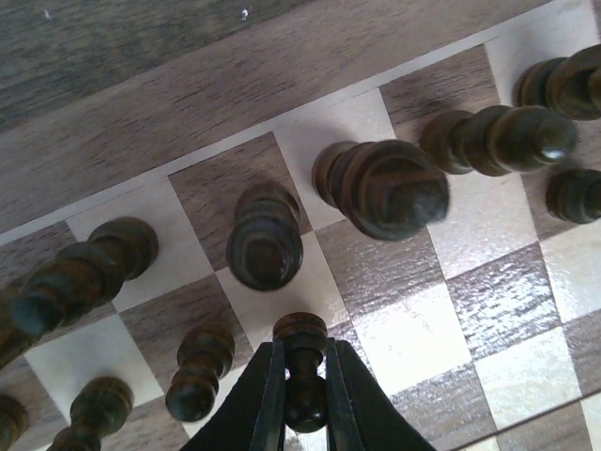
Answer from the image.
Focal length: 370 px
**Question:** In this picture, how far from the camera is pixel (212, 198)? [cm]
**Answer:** About 10.1 cm

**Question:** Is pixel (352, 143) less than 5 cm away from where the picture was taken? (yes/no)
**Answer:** No

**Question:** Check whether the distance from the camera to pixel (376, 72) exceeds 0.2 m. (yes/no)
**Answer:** No

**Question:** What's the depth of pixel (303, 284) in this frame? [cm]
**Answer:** About 10.8 cm

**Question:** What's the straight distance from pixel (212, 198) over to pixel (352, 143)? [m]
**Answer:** About 0.041 m

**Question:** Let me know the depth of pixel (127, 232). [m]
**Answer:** About 0.092 m

